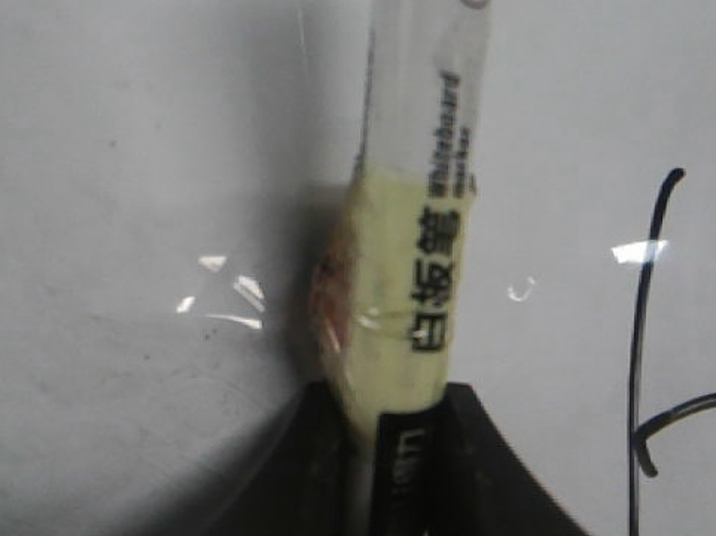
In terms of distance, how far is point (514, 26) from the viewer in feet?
0.394

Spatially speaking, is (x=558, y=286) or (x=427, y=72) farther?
(x=558, y=286)

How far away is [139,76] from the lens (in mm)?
102

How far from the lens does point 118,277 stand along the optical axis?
0.349ft

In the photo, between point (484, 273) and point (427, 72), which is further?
point (484, 273)

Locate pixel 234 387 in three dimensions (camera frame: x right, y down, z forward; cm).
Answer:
(-1.9, 1.9, 11.6)

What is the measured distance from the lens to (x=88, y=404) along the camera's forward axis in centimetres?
10.9

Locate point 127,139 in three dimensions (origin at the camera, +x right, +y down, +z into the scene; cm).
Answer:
(-3.2, -1.8, 10.3)

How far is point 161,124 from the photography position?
0.343 feet

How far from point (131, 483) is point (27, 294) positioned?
3.2cm

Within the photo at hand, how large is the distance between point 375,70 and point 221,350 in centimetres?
4.9

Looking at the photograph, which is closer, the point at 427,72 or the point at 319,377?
the point at 427,72

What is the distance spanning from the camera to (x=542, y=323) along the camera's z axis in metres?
0.135

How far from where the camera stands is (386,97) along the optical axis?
92 mm

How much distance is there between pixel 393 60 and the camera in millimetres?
90

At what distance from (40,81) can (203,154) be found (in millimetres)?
23

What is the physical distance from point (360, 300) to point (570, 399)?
2.41 inches

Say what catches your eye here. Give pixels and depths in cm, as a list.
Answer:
- marker (426, 244): 9.5 cm
